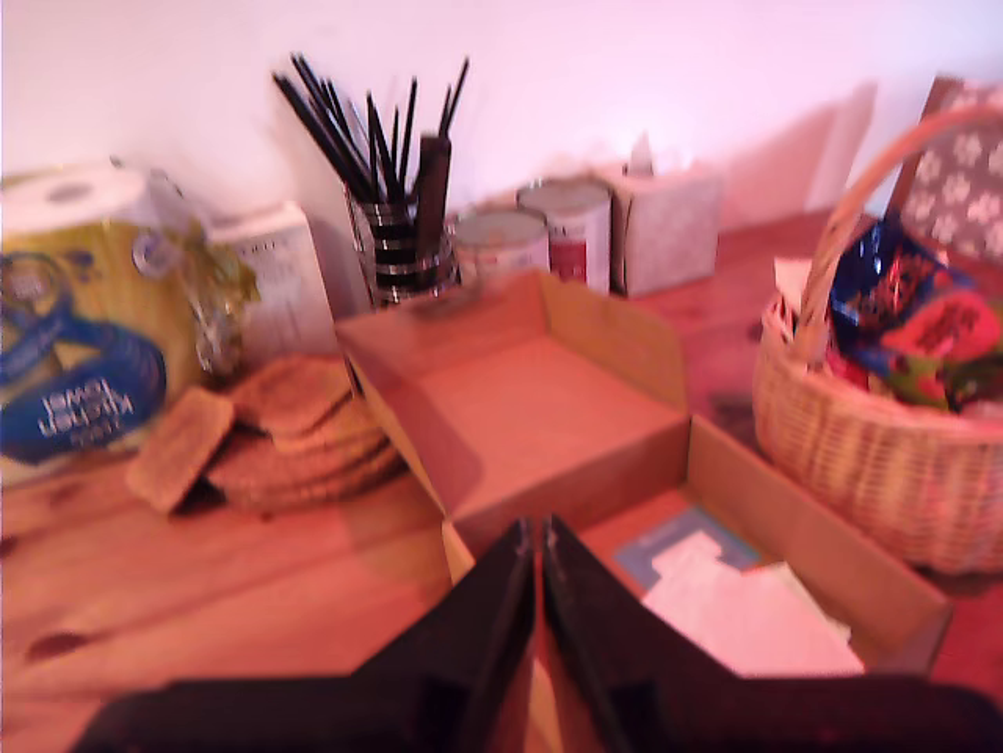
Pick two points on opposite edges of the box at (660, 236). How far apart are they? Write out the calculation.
True size ≈ 12.4 cm
Edges: (659, 177), (661, 290)
Size in the image = √((661 − 659)² + (290 − 177)²) = 113 px
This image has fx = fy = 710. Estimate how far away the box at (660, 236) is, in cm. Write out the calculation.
Depth = focal length × true size ÷ size in the image = 710 × 12.4 ÷ 113 = 77.9 cm
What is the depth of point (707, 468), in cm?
50.1
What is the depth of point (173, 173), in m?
0.636
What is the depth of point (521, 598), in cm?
10.8
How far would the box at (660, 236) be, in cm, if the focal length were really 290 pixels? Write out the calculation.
Depth = focal length × true size ÷ size in the image = 290 × 12.4 ÷ 113 = 31.8 cm
